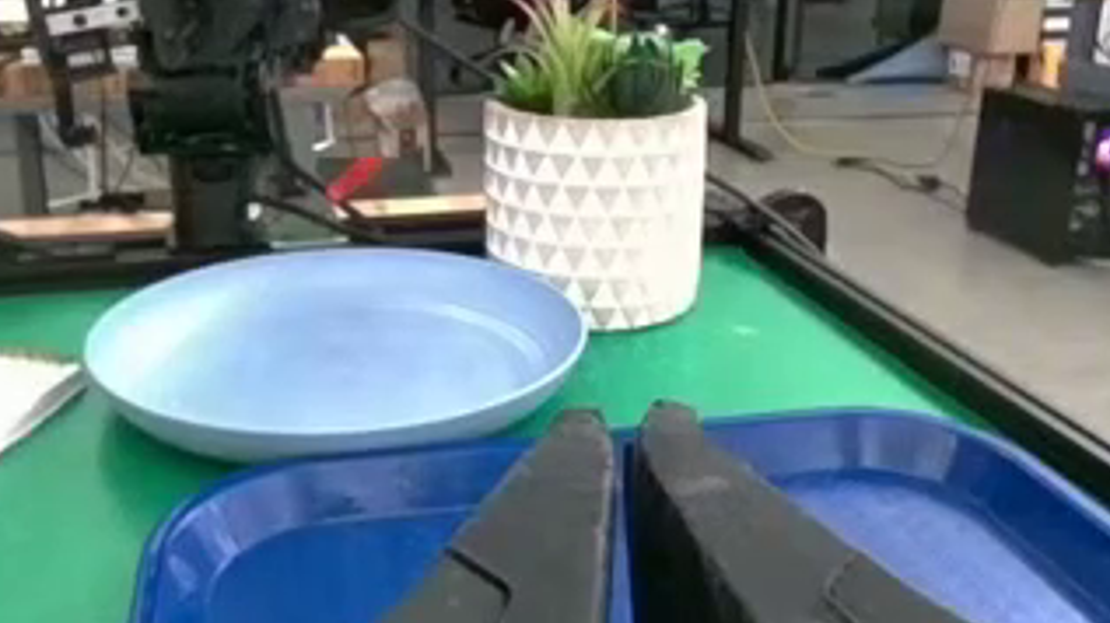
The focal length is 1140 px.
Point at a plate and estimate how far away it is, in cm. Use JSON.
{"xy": [320, 351], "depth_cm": 61.6}
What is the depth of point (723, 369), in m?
0.610
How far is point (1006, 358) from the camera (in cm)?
272.8
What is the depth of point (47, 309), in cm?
67.9
